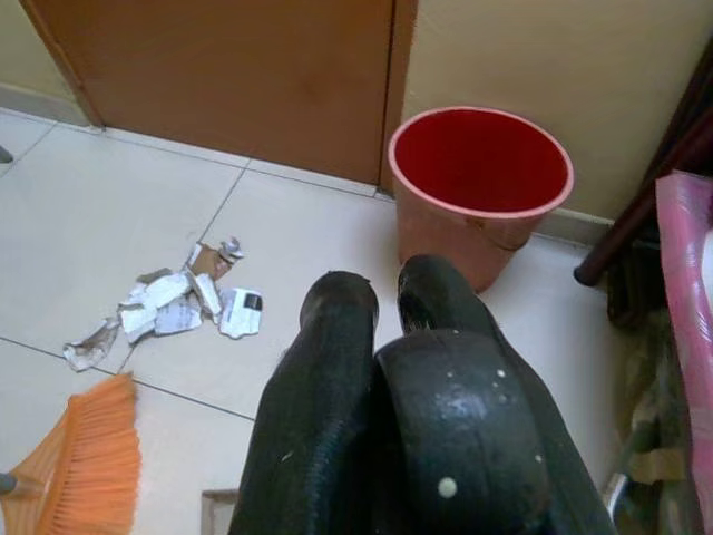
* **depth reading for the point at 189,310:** 878 millimetres.
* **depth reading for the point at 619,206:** 909 millimetres.
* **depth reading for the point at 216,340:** 857 millimetres.
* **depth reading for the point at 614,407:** 810 millimetres.
